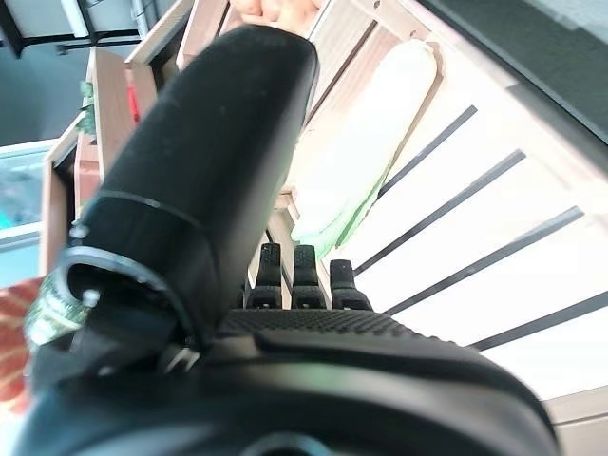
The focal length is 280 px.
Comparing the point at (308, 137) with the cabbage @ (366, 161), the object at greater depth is the point at (308, 137).
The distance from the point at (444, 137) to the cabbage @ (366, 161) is 9 cm.
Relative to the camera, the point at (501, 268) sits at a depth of 30 cm.
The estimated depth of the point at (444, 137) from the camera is 35 cm.
